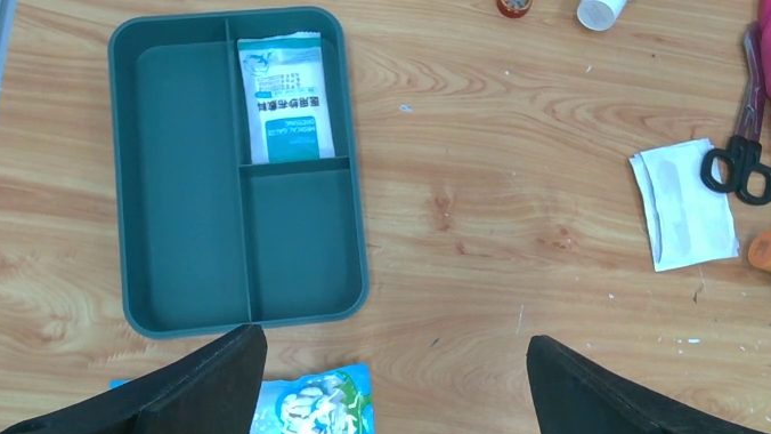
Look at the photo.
### Need the white packet @ (282,63)'s length. Give it in inches. No need to be exact. Write numbers in words.
Four inches

### For a two-finger grasp, how wide is the white packet @ (282,63), in inches? No need to be exact. Write numbers in words.
Two inches

### Straight-line distance, the dark-teal tray @ (241,233) to the white packet @ (282,63), in inches? No need to be exact. Write numbers in words.
Five inches

